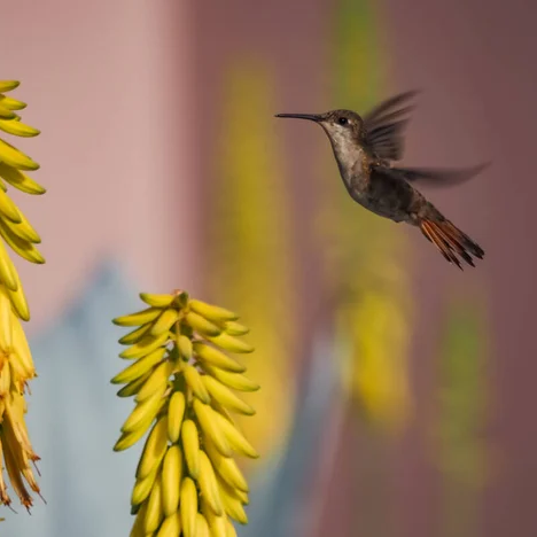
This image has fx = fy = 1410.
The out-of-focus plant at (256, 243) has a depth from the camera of 34.2 inches.
